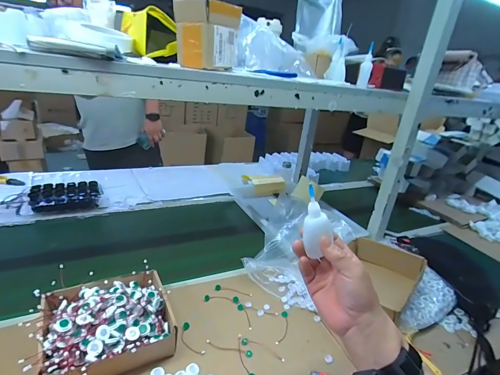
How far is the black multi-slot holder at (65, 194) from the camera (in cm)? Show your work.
Edge pixels: (28, 197), (102, 192)
Real span: about 24.9 cm
Span in pixels = sqrt((102 - 28)^2 + (197 - 192)^2) = 74 px
Focal length: about 300 px
Depth = focal length * real span / span in pixels = 300 * 24.9 / 74 = 100.9 cm
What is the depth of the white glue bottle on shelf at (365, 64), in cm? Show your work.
Edge pixels: (372, 41), (361, 88)
Real span: about 12.6 cm
Span in pixels = sqrt((372 - 361)^2 + (88 - 41)^2) = 48 px
Depth = focal length * real span / span in pixels = 300 * 12.6 / 48 = 78.8 cm
